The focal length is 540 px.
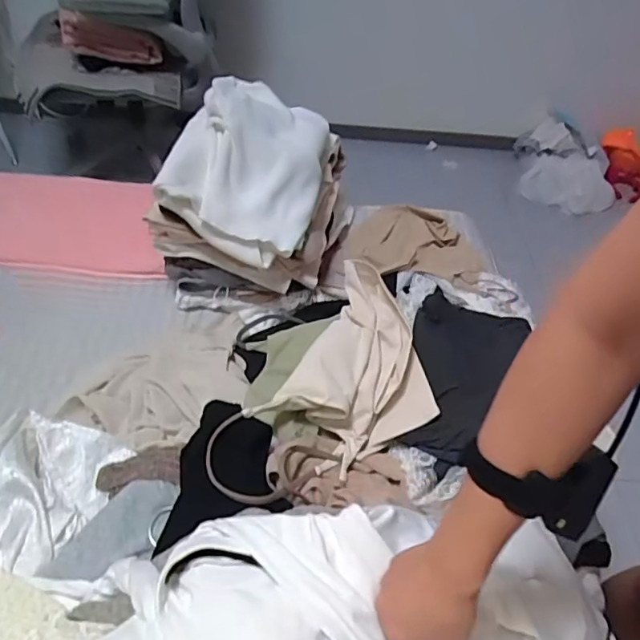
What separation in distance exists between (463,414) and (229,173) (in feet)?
1.69

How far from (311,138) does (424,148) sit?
1.28m

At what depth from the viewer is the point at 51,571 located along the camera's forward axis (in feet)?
1.94

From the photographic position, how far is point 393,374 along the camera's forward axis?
0.71 m

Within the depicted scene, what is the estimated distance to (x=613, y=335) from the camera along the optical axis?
1.059 ft

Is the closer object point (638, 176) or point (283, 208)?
point (283, 208)

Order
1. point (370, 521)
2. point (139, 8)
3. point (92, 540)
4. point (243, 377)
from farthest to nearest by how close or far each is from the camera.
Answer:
point (139, 8) → point (243, 377) → point (92, 540) → point (370, 521)

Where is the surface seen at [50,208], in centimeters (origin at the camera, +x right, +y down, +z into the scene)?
(-49.9, -20.7, 99.7)

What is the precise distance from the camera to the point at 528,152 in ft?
6.63

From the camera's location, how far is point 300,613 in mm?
471

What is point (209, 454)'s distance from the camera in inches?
24.42

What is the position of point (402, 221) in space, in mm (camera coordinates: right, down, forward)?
(166, -198, 1087)

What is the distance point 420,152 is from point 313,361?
64.58 inches

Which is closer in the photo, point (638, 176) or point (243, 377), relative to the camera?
point (243, 377)

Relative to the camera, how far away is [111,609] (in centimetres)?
50.7

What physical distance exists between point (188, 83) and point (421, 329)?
1.11 m

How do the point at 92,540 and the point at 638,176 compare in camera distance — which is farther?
the point at 638,176

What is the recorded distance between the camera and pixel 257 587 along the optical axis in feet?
1.60

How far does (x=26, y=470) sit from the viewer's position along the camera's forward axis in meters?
0.66

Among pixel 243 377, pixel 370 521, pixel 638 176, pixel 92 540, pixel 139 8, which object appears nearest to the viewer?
pixel 370 521

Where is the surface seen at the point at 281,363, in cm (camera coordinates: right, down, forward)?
(-5.6, 6.3, 77.7)

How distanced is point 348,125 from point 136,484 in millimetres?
1670

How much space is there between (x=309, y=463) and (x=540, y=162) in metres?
1.71
